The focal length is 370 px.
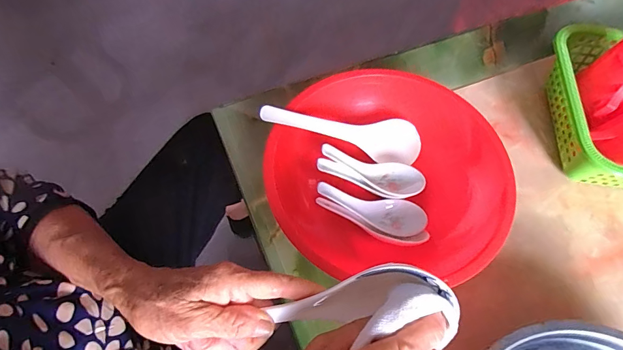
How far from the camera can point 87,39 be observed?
163.1 centimetres

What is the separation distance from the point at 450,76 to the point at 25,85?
1.72 m

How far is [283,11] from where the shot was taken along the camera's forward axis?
4.569 ft

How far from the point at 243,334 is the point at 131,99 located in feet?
5.32

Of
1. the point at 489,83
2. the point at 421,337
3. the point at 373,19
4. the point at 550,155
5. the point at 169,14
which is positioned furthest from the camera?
the point at 169,14

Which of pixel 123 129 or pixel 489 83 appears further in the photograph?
pixel 123 129

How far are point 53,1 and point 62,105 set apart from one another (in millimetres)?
464

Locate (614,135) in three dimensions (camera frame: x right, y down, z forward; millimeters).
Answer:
(346, -45, 420)

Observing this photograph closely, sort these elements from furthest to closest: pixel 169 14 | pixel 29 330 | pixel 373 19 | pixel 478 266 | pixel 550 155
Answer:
pixel 169 14, pixel 373 19, pixel 550 155, pixel 478 266, pixel 29 330

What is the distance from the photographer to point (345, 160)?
0.42 m

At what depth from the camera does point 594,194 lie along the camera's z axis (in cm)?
46.1

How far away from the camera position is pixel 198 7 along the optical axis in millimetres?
1457

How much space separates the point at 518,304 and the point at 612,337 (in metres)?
0.08

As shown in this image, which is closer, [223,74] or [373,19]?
[373,19]

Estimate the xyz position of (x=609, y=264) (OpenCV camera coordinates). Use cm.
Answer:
(34.0, 10.2, 42.0)

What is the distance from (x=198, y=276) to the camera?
9.85 inches

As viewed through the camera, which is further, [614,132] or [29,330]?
[614,132]

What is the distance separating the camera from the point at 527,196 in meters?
0.45

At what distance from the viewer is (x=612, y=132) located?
421 millimetres

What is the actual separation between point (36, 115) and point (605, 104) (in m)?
1.91

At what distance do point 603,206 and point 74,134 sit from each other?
1868 millimetres

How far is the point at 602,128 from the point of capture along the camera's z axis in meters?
0.43

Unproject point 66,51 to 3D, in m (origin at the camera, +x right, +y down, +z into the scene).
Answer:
(-1.086, -0.548, 1.631)
